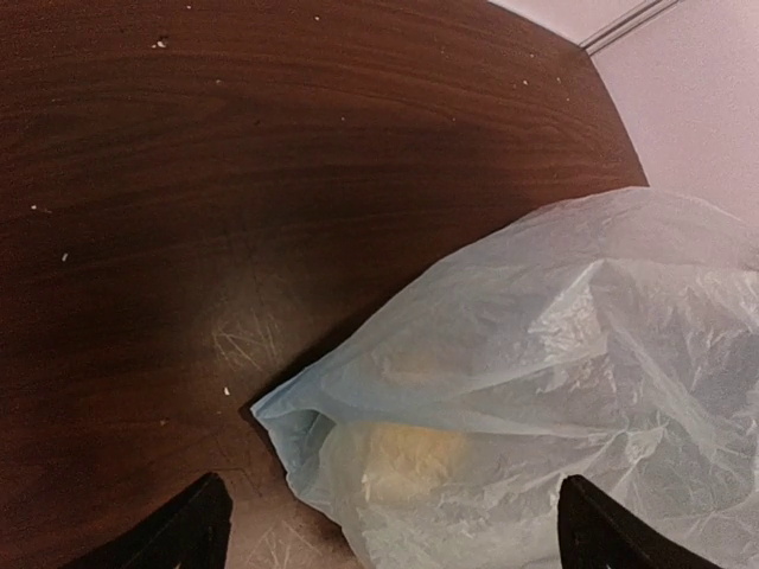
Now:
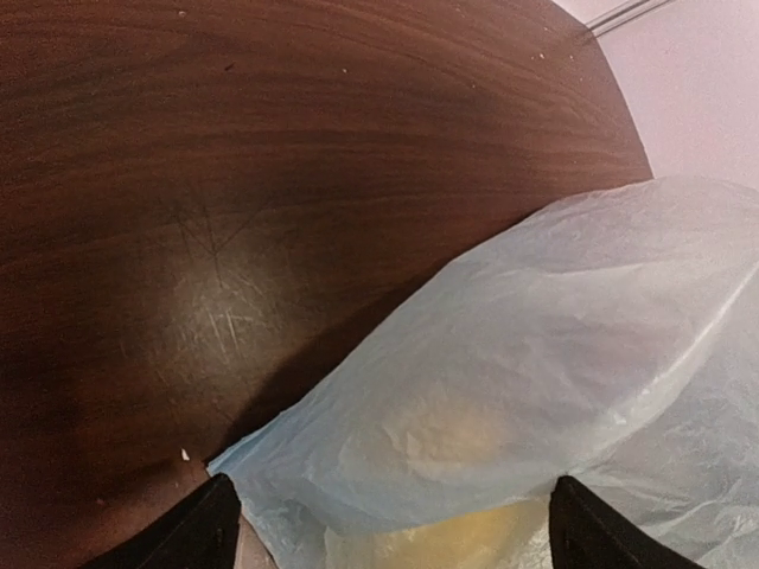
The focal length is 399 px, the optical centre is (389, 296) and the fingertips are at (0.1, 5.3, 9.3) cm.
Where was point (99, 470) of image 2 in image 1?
[169, 406]
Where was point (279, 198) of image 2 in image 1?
[296, 217]
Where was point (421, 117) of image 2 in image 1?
[406, 150]
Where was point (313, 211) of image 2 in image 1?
[322, 226]
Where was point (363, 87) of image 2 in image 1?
[358, 130]
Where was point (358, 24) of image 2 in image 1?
[355, 78]
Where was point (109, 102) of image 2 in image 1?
[170, 151]
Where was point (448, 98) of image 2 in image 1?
[430, 132]
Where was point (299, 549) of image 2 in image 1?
[302, 468]
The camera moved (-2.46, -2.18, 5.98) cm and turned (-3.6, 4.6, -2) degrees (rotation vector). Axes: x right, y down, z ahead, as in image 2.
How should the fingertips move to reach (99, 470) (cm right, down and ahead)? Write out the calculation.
Match in image 1: (169, 406)
Lens distortion: too large to triangulate
Depth: about 10.5 cm
Right of the camera: about -10.1 cm
Down from the camera: about 6.1 cm
From the fingertips = (right, down, depth) - fingertips = (-10.1, 6.1, 10.5) - (0.1, 5.3, 9.3) = (-10.2, 0.8, 1.2) cm
Between the fingers? no
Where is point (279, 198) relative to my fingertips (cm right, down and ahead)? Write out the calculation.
Match in image 1: (296, 217)
Lens distortion: too large to triangulate
Depth: about 16.5 cm
Right of the camera: about -4.8 cm
Down from the camera: about -4.2 cm
From the fingertips = (right, down, depth) - fingertips = (-4.8, -4.2, 16.5) - (0.1, 5.3, 9.3) = (-4.9, -9.5, 7.2) cm
Between the fingers? no
